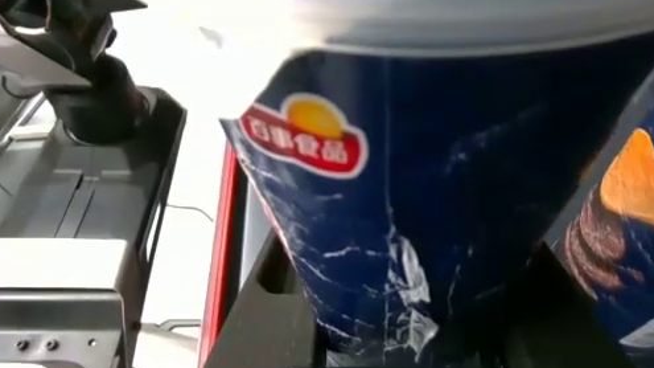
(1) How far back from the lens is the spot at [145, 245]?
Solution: roughly 0.457 meters
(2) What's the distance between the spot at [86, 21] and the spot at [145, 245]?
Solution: roughly 0.218 meters
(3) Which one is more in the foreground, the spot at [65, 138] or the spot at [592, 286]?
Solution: the spot at [592, 286]
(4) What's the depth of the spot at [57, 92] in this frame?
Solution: roughly 0.449 meters
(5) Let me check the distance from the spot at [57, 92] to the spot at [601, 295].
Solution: roughly 0.491 meters
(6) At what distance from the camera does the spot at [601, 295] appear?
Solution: roughly 0.177 meters
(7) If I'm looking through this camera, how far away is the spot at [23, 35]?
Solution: roughly 0.381 meters
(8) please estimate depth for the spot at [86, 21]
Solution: roughly 0.401 meters
